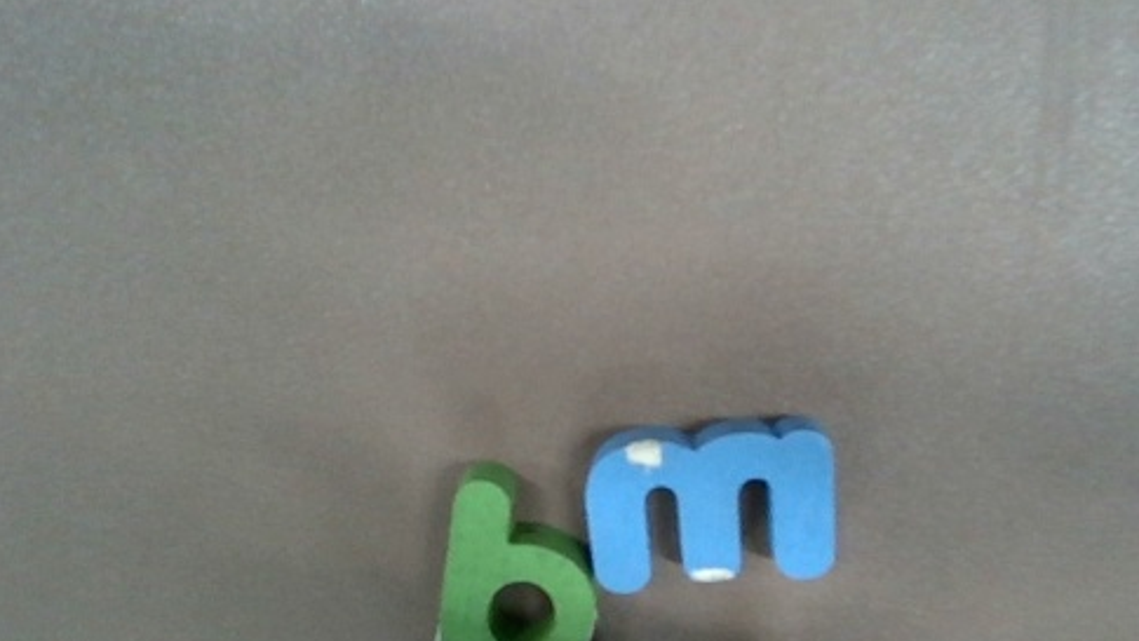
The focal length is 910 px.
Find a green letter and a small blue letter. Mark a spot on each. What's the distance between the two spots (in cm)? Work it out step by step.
Green letter: pixel (499, 555), depth ≈ 13.5 cm
Small blue letter: pixel (785, 454), depth ≈ 13.0 cm
Gap across the image ≈ 4.4 cm
Depth gap = 13.5 - 13.0 = 0.5 cm
Straight-line distance = sqrt(gap across the image^2 + depth gap^2) = sqrt(4.4^2 + 0.5^2) = 4.4 cm
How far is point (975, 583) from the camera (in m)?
0.15
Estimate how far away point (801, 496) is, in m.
0.13
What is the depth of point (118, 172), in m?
0.12
